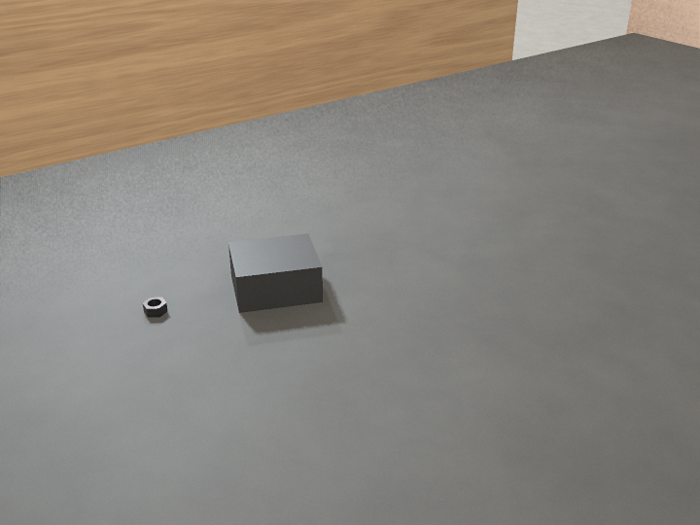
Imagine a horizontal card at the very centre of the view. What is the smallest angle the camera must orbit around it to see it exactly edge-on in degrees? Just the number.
30
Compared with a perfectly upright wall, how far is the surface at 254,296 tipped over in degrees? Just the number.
0
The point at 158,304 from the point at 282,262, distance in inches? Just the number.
3
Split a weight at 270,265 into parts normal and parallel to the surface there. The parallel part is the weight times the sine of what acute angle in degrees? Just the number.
0
